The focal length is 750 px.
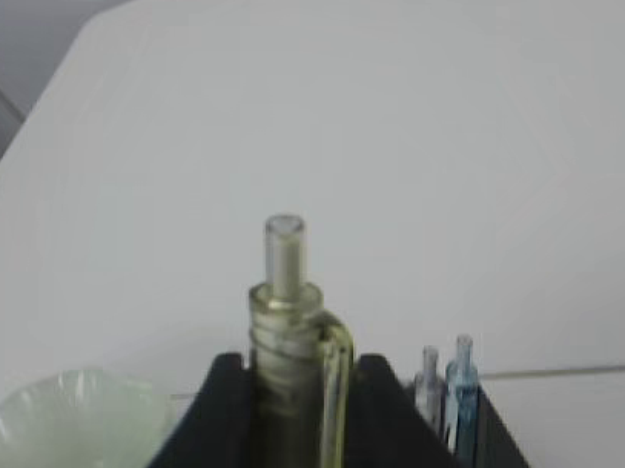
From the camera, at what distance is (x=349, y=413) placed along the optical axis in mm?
101

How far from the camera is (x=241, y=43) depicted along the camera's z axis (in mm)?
784

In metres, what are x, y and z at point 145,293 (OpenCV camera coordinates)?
(-0.130, 0.047, 0.586)

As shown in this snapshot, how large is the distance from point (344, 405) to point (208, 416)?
0.021 metres

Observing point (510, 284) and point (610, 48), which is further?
point (610, 48)

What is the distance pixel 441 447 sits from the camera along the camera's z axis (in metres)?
0.090

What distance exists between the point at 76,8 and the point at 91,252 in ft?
1.904

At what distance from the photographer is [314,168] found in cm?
58.7

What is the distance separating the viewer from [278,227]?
0.104m

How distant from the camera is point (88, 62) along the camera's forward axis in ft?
3.151

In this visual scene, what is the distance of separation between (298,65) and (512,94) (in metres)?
0.235

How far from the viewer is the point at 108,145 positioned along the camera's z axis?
2.571 ft

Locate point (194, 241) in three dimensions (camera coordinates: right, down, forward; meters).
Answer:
(-0.094, 0.006, 0.599)

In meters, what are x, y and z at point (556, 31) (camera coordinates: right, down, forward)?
(0.178, -0.148, 0.553)

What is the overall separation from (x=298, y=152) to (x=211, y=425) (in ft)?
1.719

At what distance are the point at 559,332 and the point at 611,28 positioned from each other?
248mm

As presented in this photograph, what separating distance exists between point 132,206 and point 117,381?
252 millimetres

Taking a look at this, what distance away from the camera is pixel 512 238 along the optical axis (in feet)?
1.477

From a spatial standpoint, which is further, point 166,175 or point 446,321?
point 166,175

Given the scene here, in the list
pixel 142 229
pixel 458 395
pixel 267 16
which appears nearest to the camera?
pixel 458 395

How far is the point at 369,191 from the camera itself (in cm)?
53.7

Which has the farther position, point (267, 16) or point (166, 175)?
point (267, 16)

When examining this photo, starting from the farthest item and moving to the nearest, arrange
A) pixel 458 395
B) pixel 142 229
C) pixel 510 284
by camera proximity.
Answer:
1. pixel 142 229
2. pixel 510 284
3. pixel 458 395
